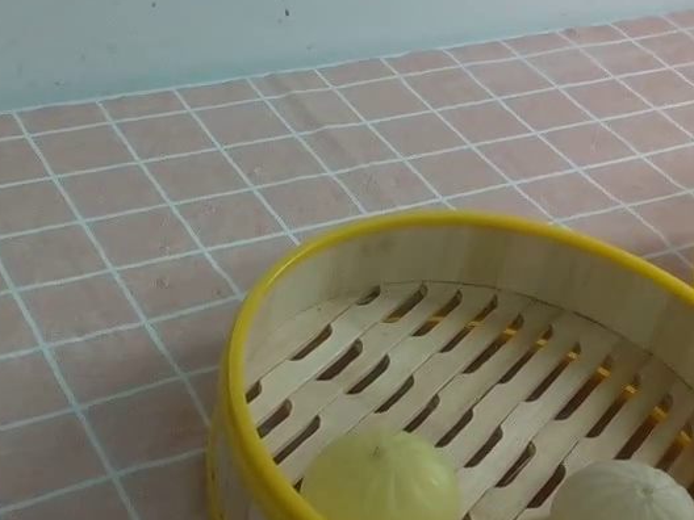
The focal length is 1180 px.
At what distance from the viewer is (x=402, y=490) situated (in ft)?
1.275

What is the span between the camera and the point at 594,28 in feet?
2.616

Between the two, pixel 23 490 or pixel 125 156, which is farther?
pixel 125 156

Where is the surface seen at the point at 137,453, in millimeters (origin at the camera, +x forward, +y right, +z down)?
(444, -79, 74)

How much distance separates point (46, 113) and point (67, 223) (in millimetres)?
93

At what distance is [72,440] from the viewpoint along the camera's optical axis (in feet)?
1.450

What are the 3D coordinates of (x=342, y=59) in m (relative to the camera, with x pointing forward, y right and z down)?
(0.728, -0.003, -0.122)

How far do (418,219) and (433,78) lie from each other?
0.223 m

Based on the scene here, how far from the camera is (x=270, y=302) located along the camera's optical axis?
0.452 m

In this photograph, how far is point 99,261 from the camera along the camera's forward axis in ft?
1.720

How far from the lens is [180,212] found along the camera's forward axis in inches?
22.23

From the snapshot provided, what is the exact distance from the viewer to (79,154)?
1.921ft

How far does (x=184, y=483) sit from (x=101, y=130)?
23.6cm

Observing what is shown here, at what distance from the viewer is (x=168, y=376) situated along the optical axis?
0.477m

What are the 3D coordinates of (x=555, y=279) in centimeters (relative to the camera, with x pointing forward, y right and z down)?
(52.0, 8.9, 0.8)

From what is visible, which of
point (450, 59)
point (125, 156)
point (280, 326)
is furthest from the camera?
point (450, 59)

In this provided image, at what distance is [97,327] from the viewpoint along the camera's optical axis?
1.616ft

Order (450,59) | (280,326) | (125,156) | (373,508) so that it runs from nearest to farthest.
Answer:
1. (373,508)
2. (280,326)
3. (125,156)
4. (450,59)

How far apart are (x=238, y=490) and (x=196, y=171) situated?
9.44 inches

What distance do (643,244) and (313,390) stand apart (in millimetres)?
237

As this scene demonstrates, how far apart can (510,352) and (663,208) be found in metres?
0.193

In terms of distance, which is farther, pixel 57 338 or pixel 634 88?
pixel 634 88

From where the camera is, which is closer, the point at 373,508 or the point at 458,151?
the point at 373,508
